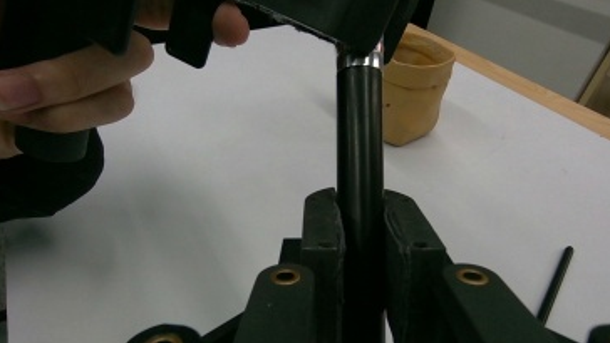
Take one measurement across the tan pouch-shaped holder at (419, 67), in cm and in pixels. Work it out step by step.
Real size ~ 10.4 cm
Edges: (395, 145), (428, 34)
Size in the image = sqrt((428 - 395)**2 + (145 - 34)**2) = 116 px
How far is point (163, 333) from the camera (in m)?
0.058
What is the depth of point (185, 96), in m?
0.377
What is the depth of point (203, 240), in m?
0.242
